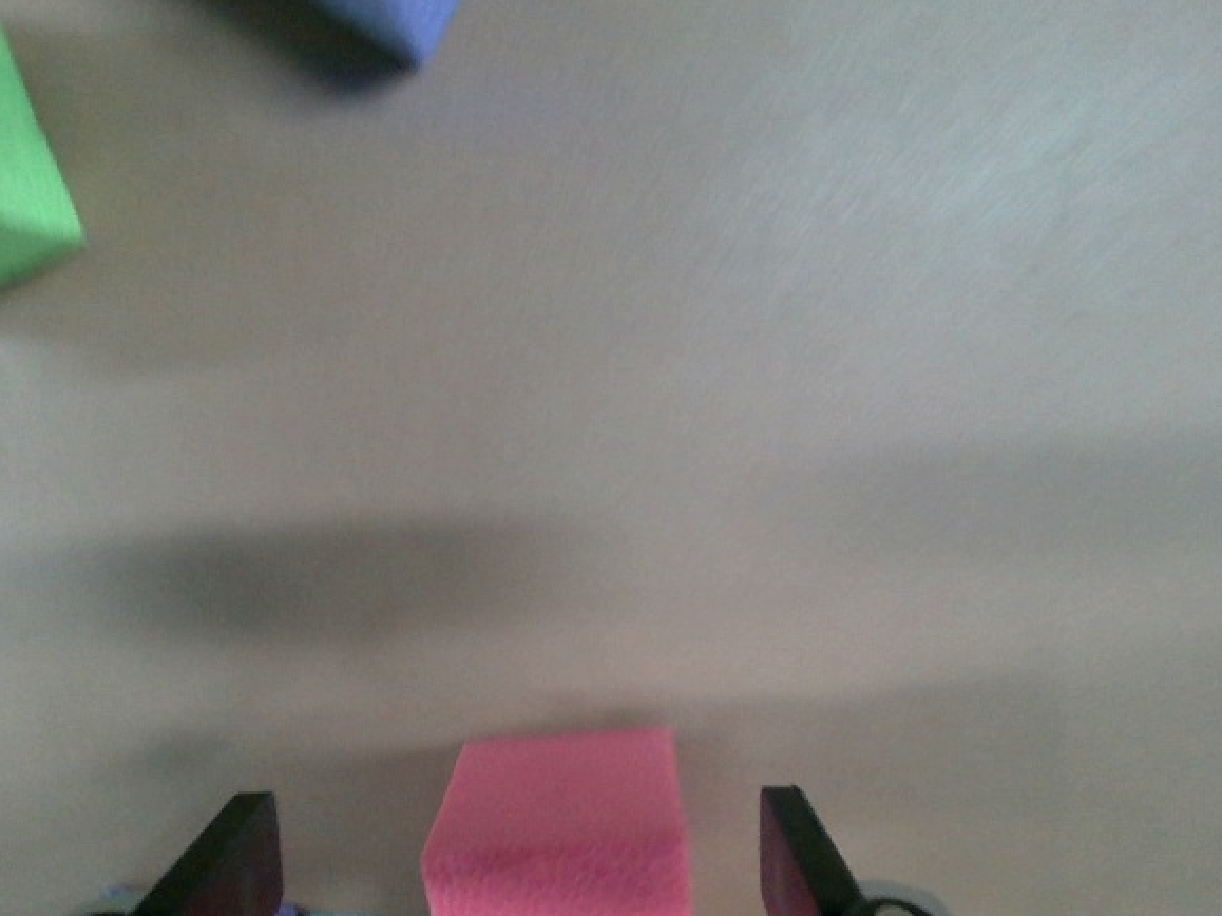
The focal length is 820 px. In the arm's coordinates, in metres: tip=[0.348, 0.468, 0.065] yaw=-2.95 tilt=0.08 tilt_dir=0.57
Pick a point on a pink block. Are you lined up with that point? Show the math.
Pink block: at (556, 857)
Going straight down, the gripper lands at: (554, 679)
Gap right in the image ~ 0.004 m
Gap up in the image ~ -0.019 m
Image right, in the arm's axes = (cos(yaw), sin(yaw)) = (cos(-2.95), sin(-2.95)) = (-0.982, -0.190)
Image up, in the arm's axes = (-sin(yaw), cos(yaw)) = (0.190, -0.982)
Move = gap right * image right + gap up * image up = 0.004 * (-0.982, -0.190) + (-0.019) * (0.190, -0.982) = (-0.008, 0.018) m
New position = tip + move = (0.348, 0.468) + (-0.008, 0.018) = (0.340, 0.486) m
Distance to move = sqrt((-0.008)**2 + 0.018**2) = 0.01970 m
Lined up (within 0.02 m)? 0.01970 < 0.02, so yes
